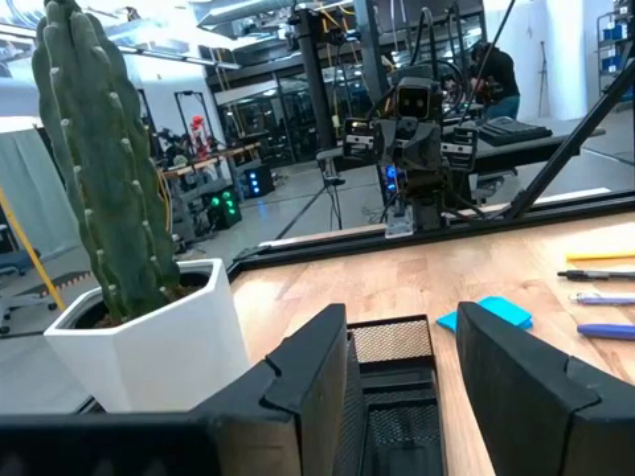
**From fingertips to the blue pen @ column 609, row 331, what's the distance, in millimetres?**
Approximately 368mm.

